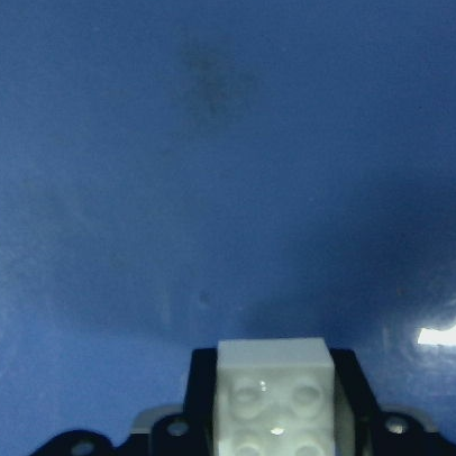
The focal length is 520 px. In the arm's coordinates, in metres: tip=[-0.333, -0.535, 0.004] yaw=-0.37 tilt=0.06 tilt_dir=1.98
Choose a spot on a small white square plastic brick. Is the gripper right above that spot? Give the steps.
Small white square plastic brick: pixel (275, 383)
Spot straight below the gripper: (278, 376)
Offset right in the picture ≈ -0.001 m
Offset up in the picture ≈ 0.011 m
Picture right, in the arm's axes = (cos(yaw), sin(yaw)) = (cos(-0.37), sin(-0.37)) = (0.932, -0.362)
Picture up, in the arm's axes = (-sin(yaw), cos(yaw)) = (0.362, 0.932)
Move = offset right × picture right + offset up × picture up = -0.001 × (0.932, -0.362) + 0.011 × (0.362, 0.932) = (0.003, 0.011) m
New position = tip + move = (-0.333, -0.535) + (0.003, 0.011) = (-0.330, -0.524) m
Length of the move = √(0.003² + 0.011²) = 0.011 m
Lined up (within 0.02 m)? 0.011 < 0.02, so yes
